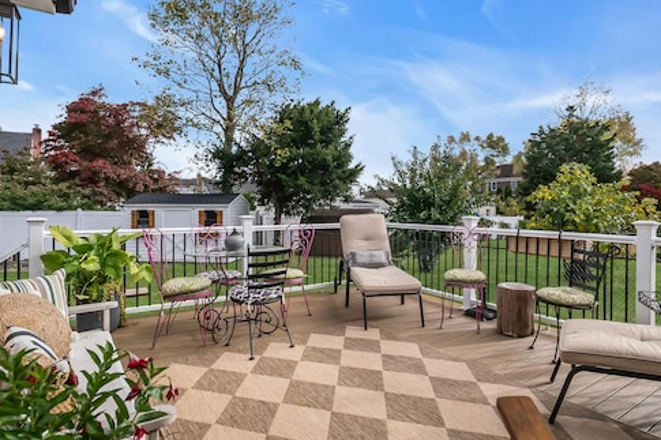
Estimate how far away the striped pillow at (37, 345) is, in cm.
176.4
